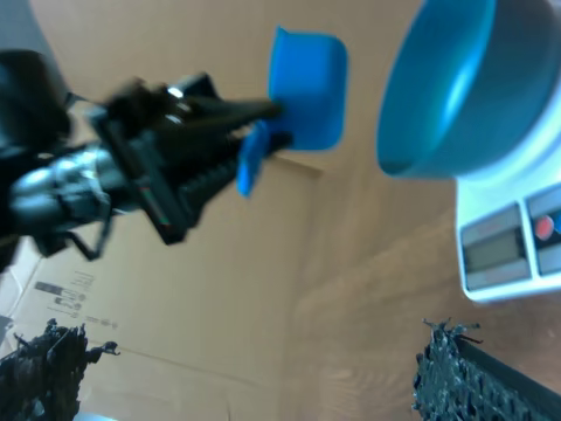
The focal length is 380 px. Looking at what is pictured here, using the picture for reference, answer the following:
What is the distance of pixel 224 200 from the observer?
101.8cm

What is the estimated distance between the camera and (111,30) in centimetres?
77.5

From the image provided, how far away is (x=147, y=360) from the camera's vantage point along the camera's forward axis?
83.6cm

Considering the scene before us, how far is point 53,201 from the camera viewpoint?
9.25 inches

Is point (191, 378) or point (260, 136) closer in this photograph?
point (260, 136)

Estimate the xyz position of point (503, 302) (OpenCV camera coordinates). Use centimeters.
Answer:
(17.1, 7.1, 30.0)

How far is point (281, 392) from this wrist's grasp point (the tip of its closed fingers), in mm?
875

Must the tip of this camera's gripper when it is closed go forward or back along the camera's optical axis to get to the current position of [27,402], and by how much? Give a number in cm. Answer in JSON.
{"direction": "back", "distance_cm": 2.6}

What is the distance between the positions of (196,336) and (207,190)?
750mm

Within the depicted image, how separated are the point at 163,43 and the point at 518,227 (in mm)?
740

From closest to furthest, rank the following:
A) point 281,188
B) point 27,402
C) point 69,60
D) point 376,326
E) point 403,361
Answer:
1. point 27,402
2. point 403,361
3. point 376,326
4. point 69,60
5. point 281,188

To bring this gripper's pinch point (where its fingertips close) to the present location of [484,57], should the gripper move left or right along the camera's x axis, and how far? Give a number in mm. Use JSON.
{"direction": "right", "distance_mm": 124}

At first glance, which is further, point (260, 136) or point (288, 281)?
point (288, 281)

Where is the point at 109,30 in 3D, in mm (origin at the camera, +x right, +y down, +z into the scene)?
(-363, -380, 776)

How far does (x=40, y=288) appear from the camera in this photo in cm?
82.6

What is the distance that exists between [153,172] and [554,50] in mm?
260

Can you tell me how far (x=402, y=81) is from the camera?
1.244 ft

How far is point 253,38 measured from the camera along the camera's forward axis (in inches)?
28.07

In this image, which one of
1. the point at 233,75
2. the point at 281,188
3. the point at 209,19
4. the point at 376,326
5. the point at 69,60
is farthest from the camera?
the point at 281,188

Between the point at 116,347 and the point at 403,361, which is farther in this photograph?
the point at 116,347

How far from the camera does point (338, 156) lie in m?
0.923

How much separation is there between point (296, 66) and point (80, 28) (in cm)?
77.2

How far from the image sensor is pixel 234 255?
98.3 cm

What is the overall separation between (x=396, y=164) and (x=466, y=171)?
7.7 cm

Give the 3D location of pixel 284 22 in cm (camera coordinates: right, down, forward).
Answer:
(0.6, -33.3, 67.0)

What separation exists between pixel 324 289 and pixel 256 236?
0.318 metres

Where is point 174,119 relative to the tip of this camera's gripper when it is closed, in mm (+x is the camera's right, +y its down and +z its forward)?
(-57, -88, 125)
